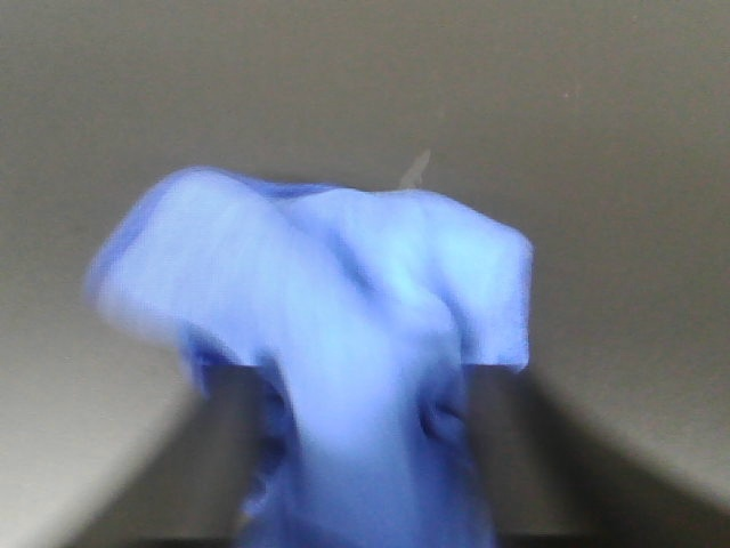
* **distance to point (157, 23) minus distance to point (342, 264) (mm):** 55
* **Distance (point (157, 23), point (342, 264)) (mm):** 124
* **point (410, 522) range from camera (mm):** 123
